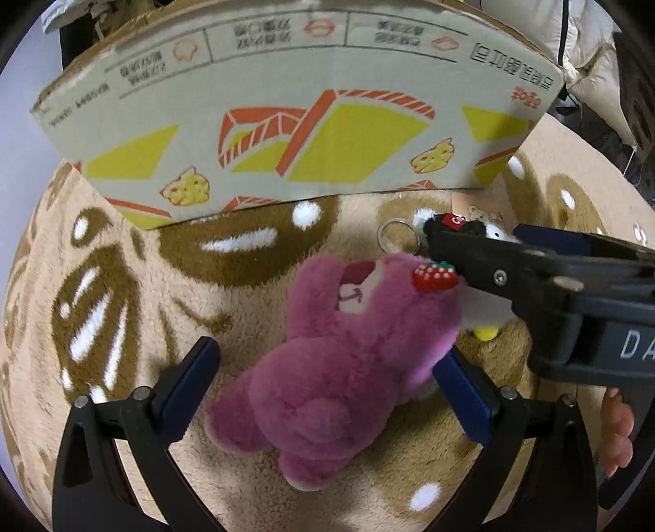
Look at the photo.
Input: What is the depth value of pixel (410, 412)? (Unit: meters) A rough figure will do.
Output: 0.10 m
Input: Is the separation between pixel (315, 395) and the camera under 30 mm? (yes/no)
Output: No
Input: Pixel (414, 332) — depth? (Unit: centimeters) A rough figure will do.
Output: 8 cm
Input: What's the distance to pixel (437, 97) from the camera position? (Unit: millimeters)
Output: 76 mm
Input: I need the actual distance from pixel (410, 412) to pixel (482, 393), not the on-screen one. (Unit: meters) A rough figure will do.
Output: 0.05 m
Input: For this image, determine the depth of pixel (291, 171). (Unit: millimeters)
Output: 112 mm
